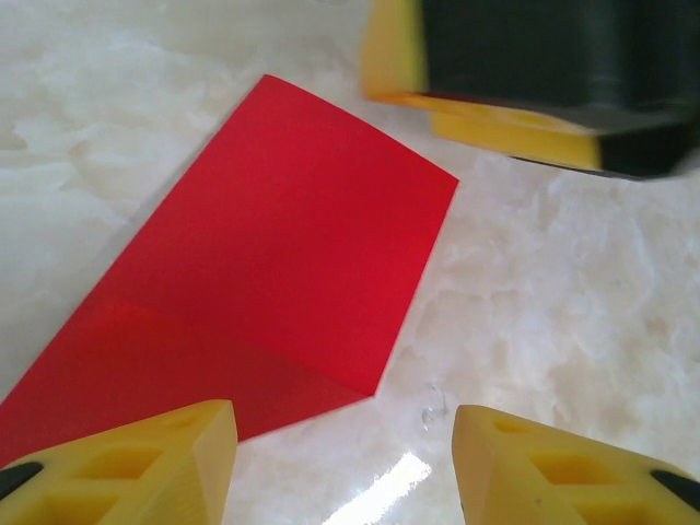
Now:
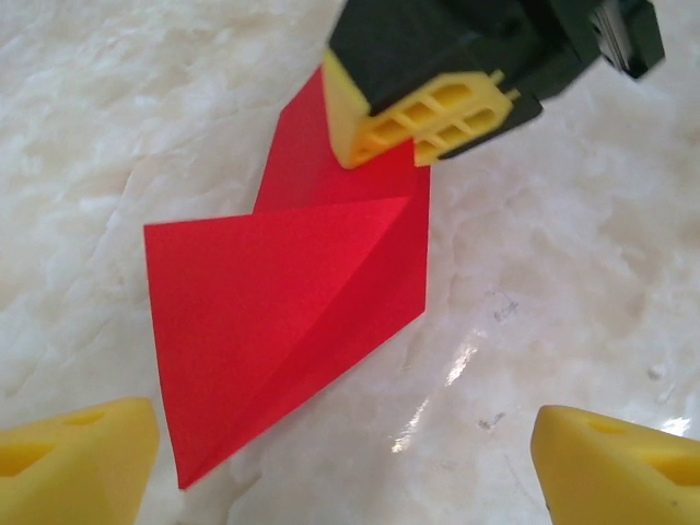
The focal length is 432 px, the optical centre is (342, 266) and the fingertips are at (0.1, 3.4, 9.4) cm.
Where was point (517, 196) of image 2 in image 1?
[505, 294]
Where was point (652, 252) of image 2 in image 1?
[575, 417]
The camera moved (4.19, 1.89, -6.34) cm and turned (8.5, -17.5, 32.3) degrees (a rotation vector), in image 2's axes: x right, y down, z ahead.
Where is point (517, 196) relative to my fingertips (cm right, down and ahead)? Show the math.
Match in image 1: (505, 294)
Lens distortion: small
Without the rotation = (505, 294) rotated by (-8.5, 17.5, -32.3) degrees = (682, 216)
Parallax in x = 682 - 517 = 165 px
Pixels from centre = 682 - 342 = 340 px
Depth = (focal length * move right - pixels from centre * move ahead) / parallax = (432 * 4.19 - 340 * (-6.34)) / 165 = (1810.08 - (-2155.6)) / 165 = 3965.68 / 165 = 24.0 cm
Right of the camera = (x - centre x) * depth / focal length = (517 - 342) * 24.0 / 432 = 9.7 cm
Down from the camera = (y - centre y) * depth / focal length = (196 - 266) * 24.0 / 432 = -3.9 cm
From the fingertips = (right, down, depth) - fingertips = (9.7, -3.9, 24.0) - (0.1, 3.4, 9.4) = (9.6, -7.3, 14.6) cm
Would closing now pinch that exact spot? no
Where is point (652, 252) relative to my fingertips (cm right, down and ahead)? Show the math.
Match in image 1: (575, 417)
Lens distortion: small
Without the rotation = (575, 417) rotated by (-8.5, 17.5, -32.3) degrees = (889, 297)
Parallax in x = 889 - 652 = 237 px
Pixels from centre = 889 - 342 = 547 px
Depth = (focal length * move right - pixels from centre * move ahead) / parallax = (432 * 4.19 - 547 * (-6.34)) / 237 = (1810.08 - (-3467.98)) / 237 = 5278.06 / 237 = 22.3 cm
Right of the camera: about 16.2 cm
Down from the camera: about -0.7 cm
From the fingertips = (right, down, depth) - fingertips = (16.2, -0.7, 22.3) - (0.1, 3.4, 9.4) = (16.1, -4.1, 12.9) cm
Would closing now pinch that exact spot? no
